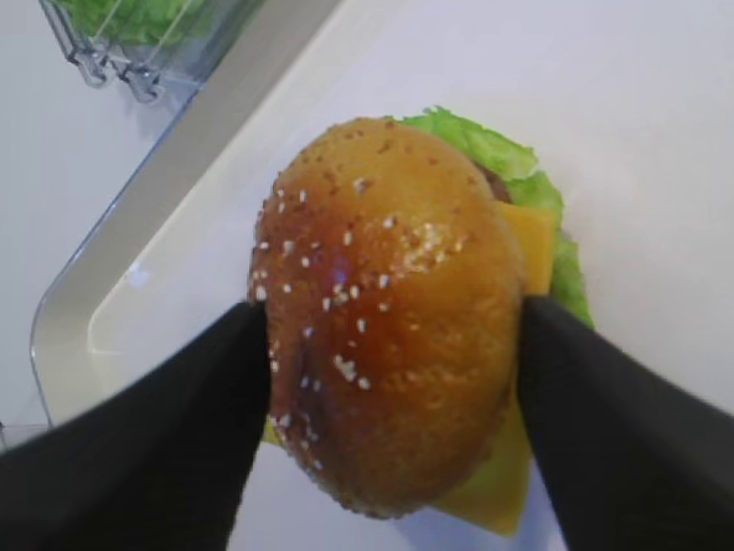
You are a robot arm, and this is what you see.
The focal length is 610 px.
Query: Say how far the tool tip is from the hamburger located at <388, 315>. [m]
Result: About 0.018 m.
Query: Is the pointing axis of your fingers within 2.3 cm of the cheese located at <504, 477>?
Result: No.
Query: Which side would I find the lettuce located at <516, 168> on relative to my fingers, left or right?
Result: Right.
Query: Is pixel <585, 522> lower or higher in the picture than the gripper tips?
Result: Lower.
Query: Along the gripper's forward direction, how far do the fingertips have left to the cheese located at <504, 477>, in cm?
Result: About 1.2 cm.
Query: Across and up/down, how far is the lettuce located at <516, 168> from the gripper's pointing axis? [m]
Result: 0.037 m right; 0.022 m up.
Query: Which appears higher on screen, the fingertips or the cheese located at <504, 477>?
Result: The fingertips.
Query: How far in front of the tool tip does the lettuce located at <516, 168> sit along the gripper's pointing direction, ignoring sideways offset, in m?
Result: About 0.064 m.
